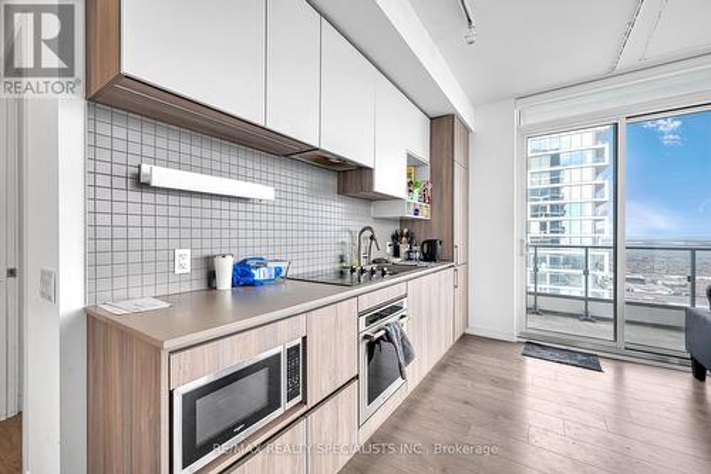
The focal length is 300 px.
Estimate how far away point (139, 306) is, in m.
1.11
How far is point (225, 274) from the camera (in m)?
1.47
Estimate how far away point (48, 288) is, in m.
1.12
